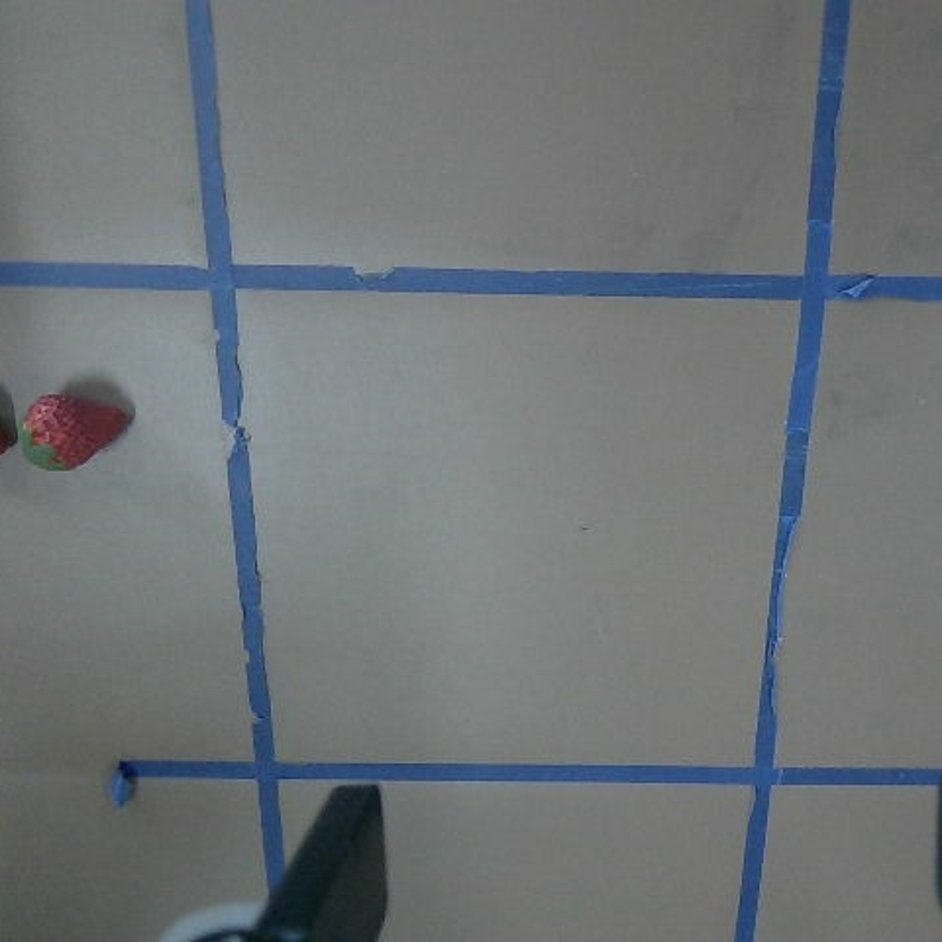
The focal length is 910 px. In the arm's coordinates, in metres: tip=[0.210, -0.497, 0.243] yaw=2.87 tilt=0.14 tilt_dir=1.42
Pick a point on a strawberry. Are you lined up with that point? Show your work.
Strawberry: pixel (65, 430)
Going straight down, the gripper lands at: (608, 469)
Offset right in the image ≈ -0.217 m
Offset up in the image ≈ 0.030 m
Image right, in the arm's axes = (cos(yaw), sin(yaw)) = (cos(2.87), sin(2.87)) = (-0.963, 0.268)
Image up, in the arm's axes = (-sin(yaw), cos(yaw)) = (-0.268, -0.963)
Move = offset right * image right + offset up * image up = -0.217 * (-0.963, 0.268) + 0.030 * (-0.268, -0.963) = (0.201, -0.087) m
New position = tip + move = (0.210, -0.497) + (0.201, -0.087) = (0.411, -0.584) m
Distance to move = sqrt(0.201^2 + (-0.087)^2) = 0.219 m
Lined up (within 0.02 m)? 0.219 >= 0.02, so no
